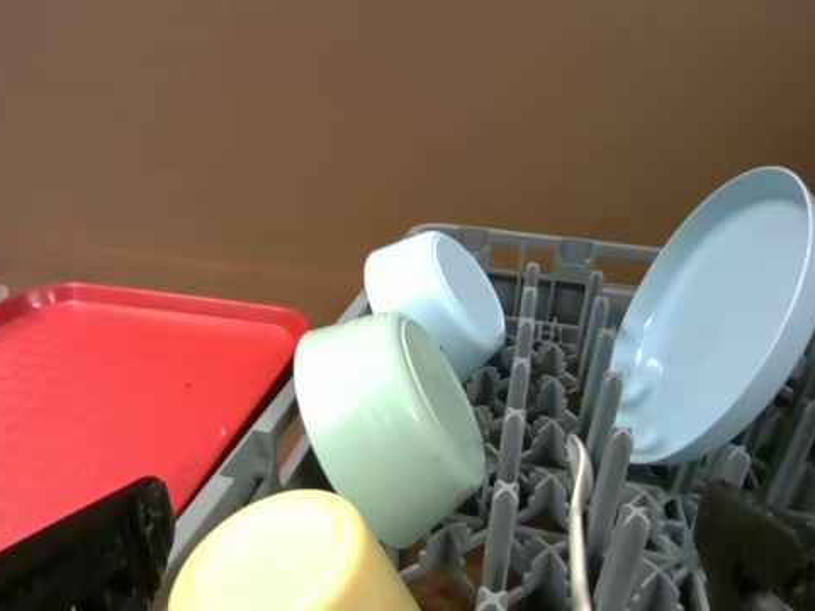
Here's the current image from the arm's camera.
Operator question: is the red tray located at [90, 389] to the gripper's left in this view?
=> Yes
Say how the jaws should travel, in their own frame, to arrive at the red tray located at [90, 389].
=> Left 26.5 cm, down 16.3 cm, forward 28.0 cm
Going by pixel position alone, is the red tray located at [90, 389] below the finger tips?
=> No
